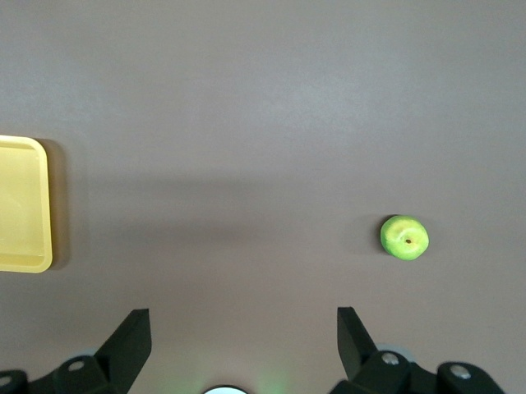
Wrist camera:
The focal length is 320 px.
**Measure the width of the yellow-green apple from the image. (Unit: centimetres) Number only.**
8.4

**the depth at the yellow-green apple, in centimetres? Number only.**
55.9

